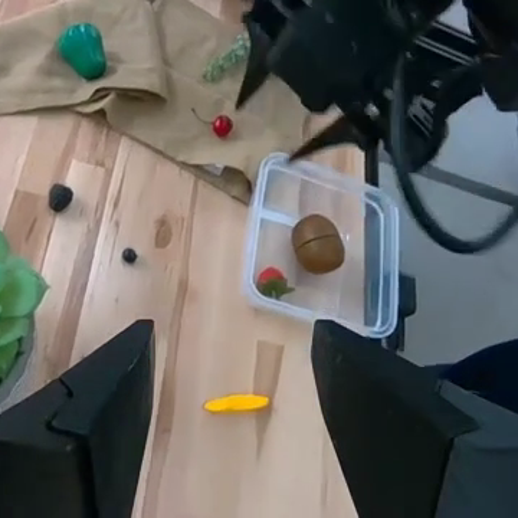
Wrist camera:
To approach the dark round berry @ (61, 193) from its side facing away from the gripper, should you come in from the left or right, in the camera's view?
=> left
Which half of the photo would you search to find the part of the white succulent pot @ (3, 390), right or left?
=> left
To push the dark round berry @ (61, 193) away from the gripper, which side of it should your hand go on, right or left, as seen from the camera?
=> right
